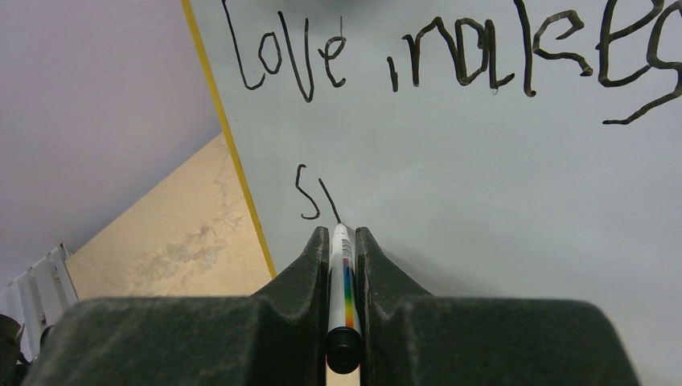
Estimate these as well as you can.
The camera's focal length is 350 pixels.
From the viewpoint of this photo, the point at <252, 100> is 8.3 inches away.
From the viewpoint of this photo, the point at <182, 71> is 22.1 inches away.
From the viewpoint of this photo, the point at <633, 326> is 6.1 inches away.
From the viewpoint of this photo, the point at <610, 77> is 4.8 inches away.
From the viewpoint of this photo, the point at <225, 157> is 21.8 inches away.
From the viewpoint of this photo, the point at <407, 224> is 7.6 inches away.
